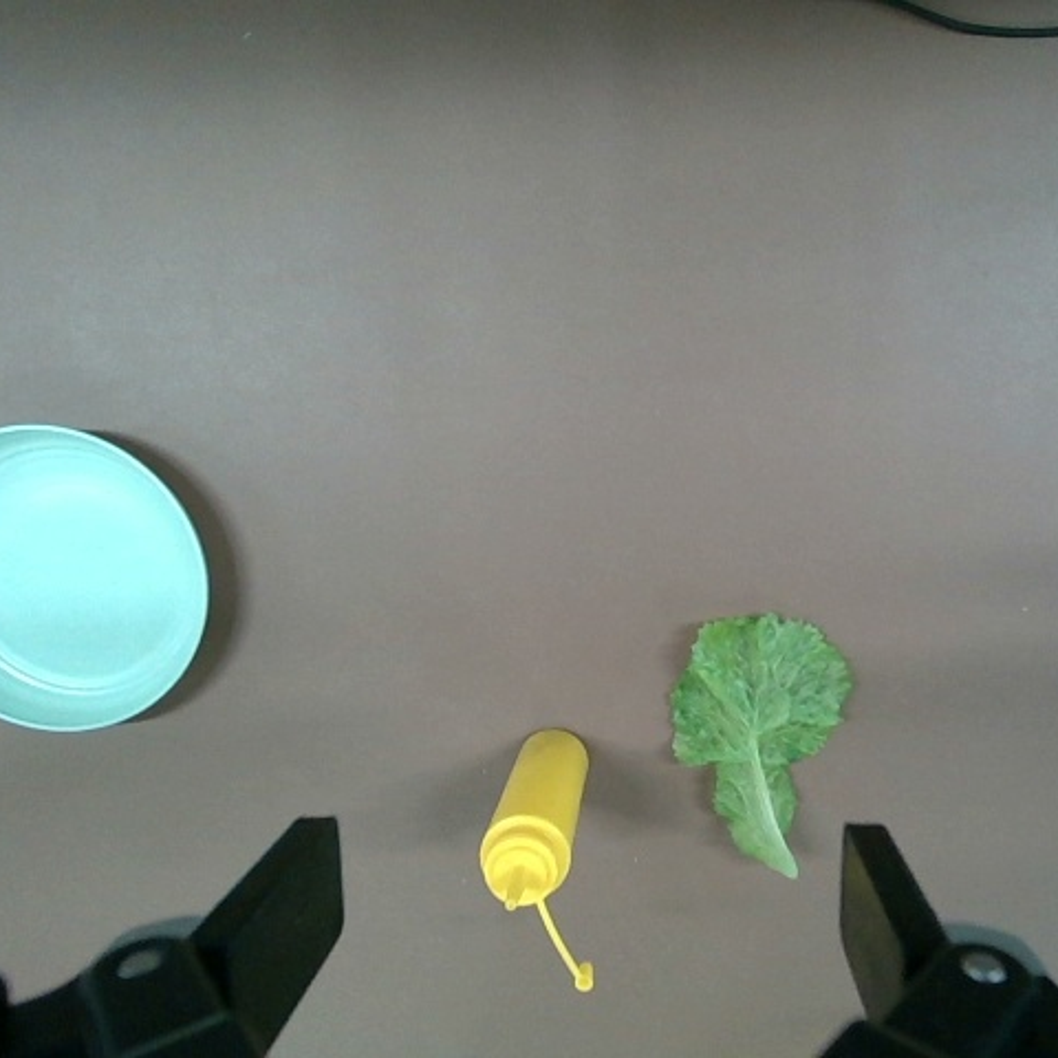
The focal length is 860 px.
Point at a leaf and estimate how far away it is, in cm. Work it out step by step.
Location: (761, 693)
Endpoints: (725, 816), (782, 617)
Size in the image = √((782 − 725)² + (816 − 617)²) = 207 px
Actual size ≈ 13.8 cm
Distance from the camera = focal length × actual size ÷ size in the image = 860 × 13.8 ÷ 207 = 57.3 cm
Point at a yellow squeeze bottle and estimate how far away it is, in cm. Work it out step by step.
Location: (525, 854)
Endpoints: (481, 862), (569, 860)
Size in the image = √((569 − 481)² + (862 − 860)²) = 88 px
Actual size ≈ 4.5 cm
Distance from the camera = focal length × actual size ÷ size in the image = 860 × 4.5 ÷ 88 = 44.0 cm
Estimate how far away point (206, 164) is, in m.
0.526
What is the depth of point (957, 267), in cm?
53.4
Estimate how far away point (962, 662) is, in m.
0.569
